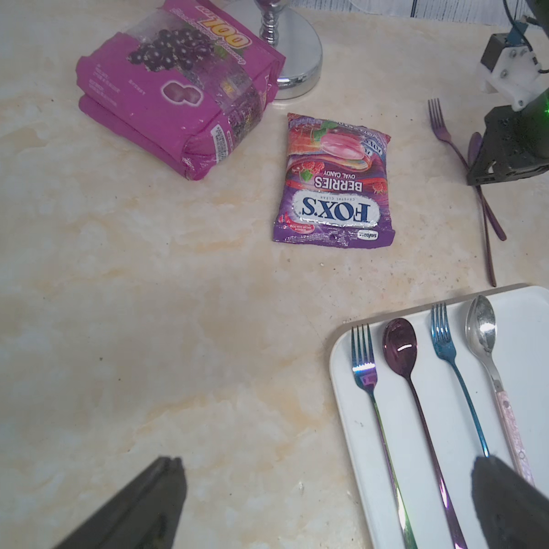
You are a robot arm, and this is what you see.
Q1. If this photo were placed immediately to the left of another photo, would the pink handle be closer to the join than to this photo's outer edge?
A1. Yes.

Q2. Relative to the pink handle, is steering to the left a move toward or away from it?
A2. Away from.

